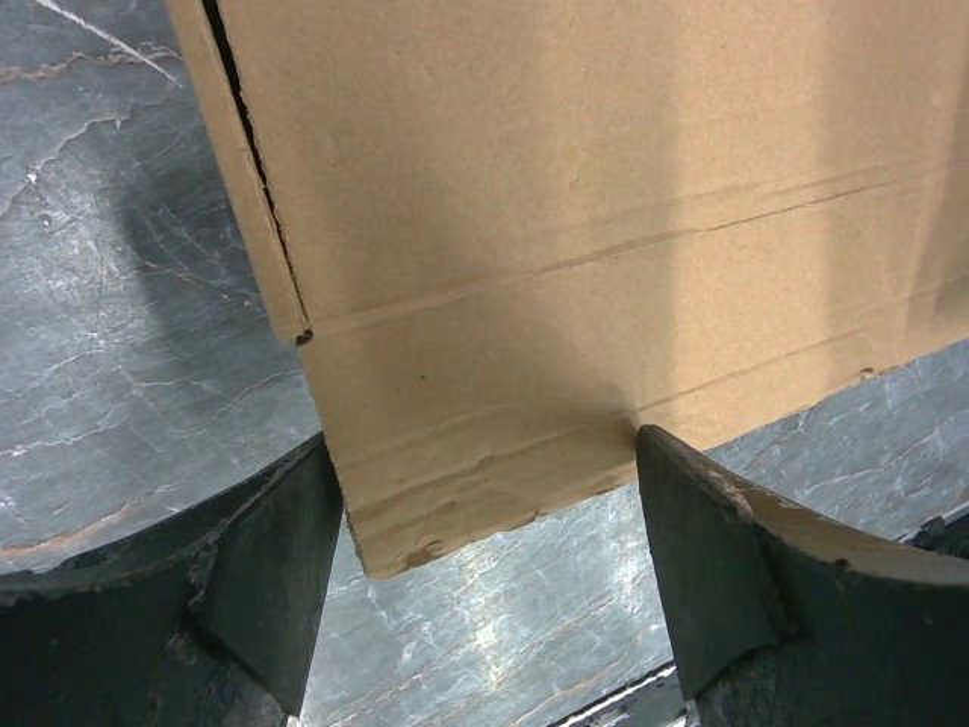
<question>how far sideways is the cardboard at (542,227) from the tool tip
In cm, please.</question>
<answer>Just about 1.2 centimeters to the right.</answer>
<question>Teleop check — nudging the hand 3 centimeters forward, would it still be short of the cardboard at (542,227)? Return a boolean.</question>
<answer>false</answer>
